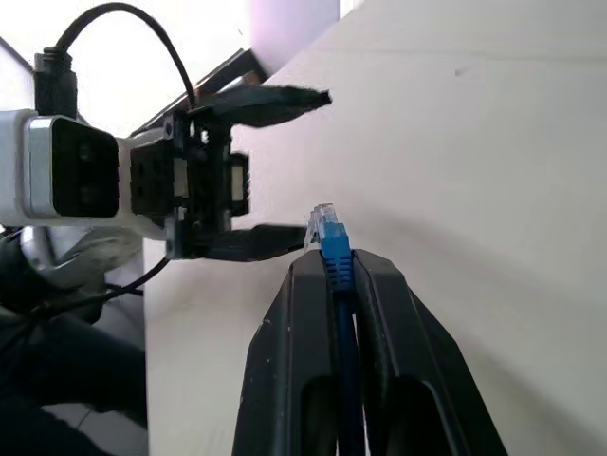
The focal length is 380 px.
### How far apart, point to point, are the surface at (97, 180) and the surface at (26, 308) (centimetres)? Digits only.
23.6

### The surface at (331, 218) is how far from the camera (centimetres)? Digits only.
10.9

### How far off is the surface at (15, 169) from the surface at (331, 218) (centimetres)? Digits only.
12.6

